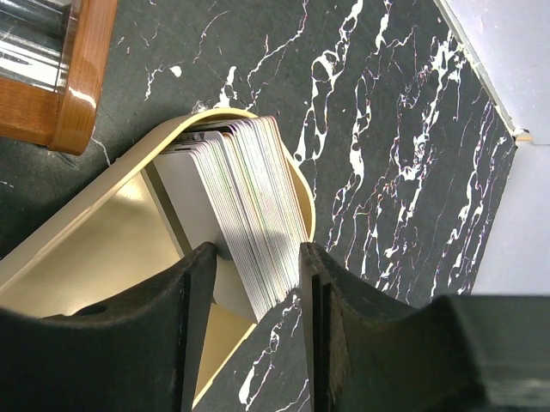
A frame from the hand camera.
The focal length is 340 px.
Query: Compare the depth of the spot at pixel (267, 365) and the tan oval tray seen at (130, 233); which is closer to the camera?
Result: The tan oval tray seen at (130, 233).
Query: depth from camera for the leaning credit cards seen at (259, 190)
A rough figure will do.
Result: Approximately 15 centimeters.
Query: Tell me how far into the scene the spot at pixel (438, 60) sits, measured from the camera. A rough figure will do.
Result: Approximately 33 centimeters.
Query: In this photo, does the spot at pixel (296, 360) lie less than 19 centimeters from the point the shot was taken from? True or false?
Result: False.
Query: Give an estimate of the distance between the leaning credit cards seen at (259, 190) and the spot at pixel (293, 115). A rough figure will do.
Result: Approximately 10 centimeters.
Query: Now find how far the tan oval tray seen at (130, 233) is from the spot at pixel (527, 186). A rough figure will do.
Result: Approximately 56 centimeters.
